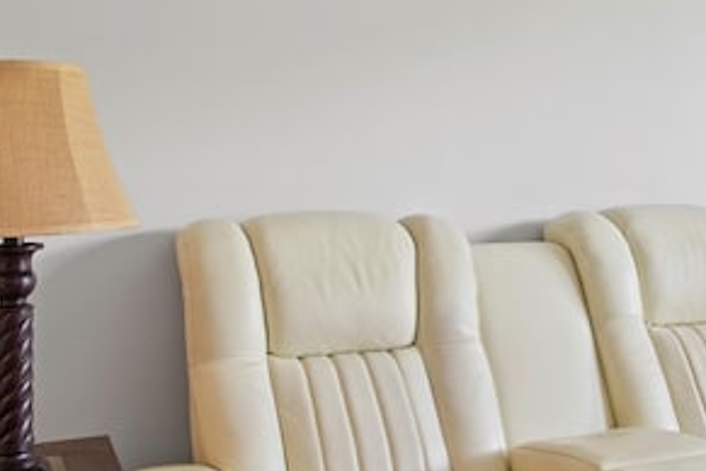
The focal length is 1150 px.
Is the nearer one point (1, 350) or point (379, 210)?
point (1, 350)

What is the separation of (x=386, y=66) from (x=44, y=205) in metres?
1.16

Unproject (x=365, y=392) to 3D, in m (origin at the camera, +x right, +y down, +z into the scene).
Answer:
(0.03, 0.34, 2.51)

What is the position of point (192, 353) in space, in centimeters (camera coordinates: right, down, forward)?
(-33, 24, 247)

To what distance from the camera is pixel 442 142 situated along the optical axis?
9.59 feet

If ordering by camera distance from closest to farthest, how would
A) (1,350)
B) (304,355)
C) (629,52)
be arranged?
1. (1,350)
2. (304,355)
3. (629,52)

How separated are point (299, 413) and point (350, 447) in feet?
0.42

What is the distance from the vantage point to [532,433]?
265 cm

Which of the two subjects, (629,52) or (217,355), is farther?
(629,52)

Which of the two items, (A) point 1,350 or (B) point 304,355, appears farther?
(B) point 304,355

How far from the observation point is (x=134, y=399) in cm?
270

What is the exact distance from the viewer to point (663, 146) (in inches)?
126

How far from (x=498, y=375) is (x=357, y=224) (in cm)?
48

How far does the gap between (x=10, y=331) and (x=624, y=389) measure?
142cm

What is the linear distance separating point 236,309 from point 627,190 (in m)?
1.26

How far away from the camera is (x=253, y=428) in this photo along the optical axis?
2394mm

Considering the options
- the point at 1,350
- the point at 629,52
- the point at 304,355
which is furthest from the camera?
the point at 629,52

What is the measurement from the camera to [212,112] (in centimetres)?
270

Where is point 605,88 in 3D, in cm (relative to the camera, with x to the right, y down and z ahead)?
(69, -40, 311)

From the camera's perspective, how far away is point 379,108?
285 centimetres

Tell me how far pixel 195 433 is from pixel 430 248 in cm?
66

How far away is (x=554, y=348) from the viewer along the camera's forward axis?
2.75 metres

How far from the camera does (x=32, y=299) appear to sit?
261 centimetres
